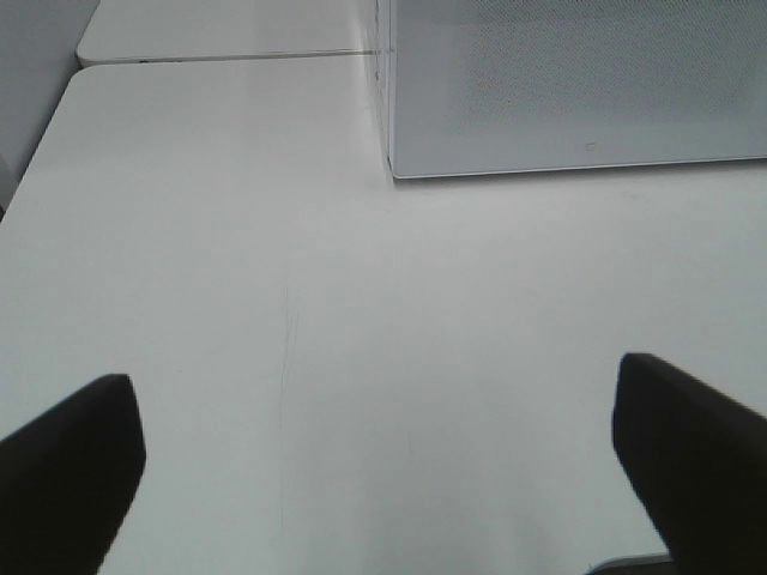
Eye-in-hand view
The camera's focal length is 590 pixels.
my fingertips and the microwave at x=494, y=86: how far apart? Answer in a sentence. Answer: The separation between the fingertips and the microwave measures 41.0 centimetres.
